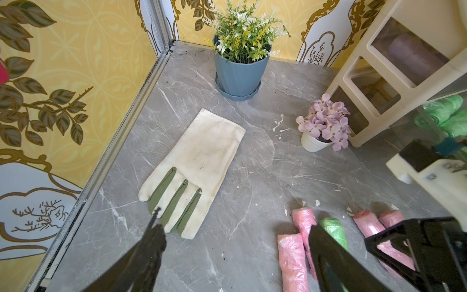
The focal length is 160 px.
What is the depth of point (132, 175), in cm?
34.4
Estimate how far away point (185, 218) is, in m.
0.30
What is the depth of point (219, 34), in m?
0.34
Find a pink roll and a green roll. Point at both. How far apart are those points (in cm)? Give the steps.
Pink roll: pixel (292, 264), depth ~ 26.3 cm
Green roll: pixel (331, 225), depth ~ 29.3 cm
Difference across the image ~ 9.1 cm
Depth difference = 29.3 - 26.3 = 3.0 cm
Distance = sqrt(difference across the image**2 + depth difference**2) = sqrt(9.1**2 + 3.0**2) = 9.6 cm
